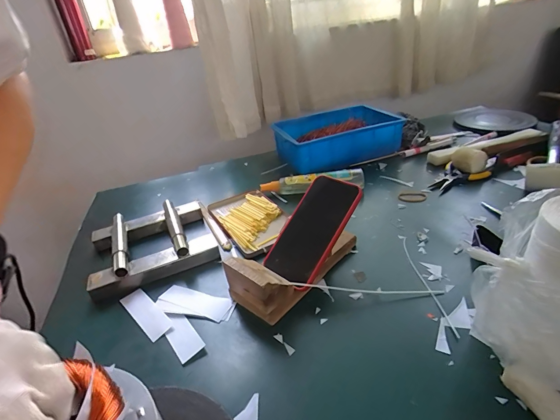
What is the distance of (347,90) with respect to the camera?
121.1cm

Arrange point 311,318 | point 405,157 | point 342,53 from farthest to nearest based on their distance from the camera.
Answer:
point 342,53 → point 405,157 → point 311,318

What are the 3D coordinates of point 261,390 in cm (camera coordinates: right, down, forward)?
(-1.9, 18.9, 34.8)

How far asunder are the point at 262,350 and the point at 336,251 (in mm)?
189

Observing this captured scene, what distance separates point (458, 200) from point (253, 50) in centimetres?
75.1

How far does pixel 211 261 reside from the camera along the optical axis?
0.545 metres

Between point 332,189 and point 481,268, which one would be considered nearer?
point 481,268

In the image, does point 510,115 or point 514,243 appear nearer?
point 514,243

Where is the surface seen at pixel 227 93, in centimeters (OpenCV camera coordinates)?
(-12.5, -27.8, 79.3)

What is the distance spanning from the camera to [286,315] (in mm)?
426

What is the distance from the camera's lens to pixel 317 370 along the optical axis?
0.363m

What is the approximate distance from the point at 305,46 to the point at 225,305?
3.067ft

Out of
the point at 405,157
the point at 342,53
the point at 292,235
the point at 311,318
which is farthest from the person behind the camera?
the point at 342,53

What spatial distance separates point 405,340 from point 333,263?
150 mm

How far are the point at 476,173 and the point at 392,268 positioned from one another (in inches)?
13.35

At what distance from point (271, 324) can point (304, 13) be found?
3.196 ft

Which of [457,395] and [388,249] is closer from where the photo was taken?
[457,395]

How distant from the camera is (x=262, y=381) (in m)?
0.357

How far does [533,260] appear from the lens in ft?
0.983

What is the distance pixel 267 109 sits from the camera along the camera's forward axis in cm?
109.7

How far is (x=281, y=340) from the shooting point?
399mm

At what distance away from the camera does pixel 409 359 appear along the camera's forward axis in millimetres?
361

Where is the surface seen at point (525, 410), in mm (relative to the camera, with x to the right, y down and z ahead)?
(223, 182, 302)
